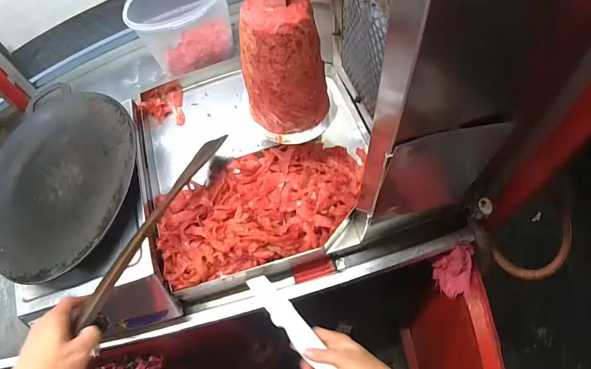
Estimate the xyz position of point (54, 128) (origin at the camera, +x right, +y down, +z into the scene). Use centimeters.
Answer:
(-41.7, -11.5, 55.3)

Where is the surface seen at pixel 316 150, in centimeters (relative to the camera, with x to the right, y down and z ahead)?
(3.3, -5.3, 58.5)

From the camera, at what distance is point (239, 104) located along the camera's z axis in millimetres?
670

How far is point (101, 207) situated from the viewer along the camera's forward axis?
47.2 centimetres

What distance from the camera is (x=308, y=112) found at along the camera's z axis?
47.8 cm

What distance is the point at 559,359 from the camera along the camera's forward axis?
1398 mm

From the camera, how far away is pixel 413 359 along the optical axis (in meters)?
1.064

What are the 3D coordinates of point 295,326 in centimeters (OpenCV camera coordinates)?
(0.2, 19.8, 49.4)

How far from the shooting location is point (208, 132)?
2.143ft

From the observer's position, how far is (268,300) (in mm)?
520

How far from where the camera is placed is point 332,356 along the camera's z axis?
440 mm

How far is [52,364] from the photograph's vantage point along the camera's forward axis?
0.265 meters
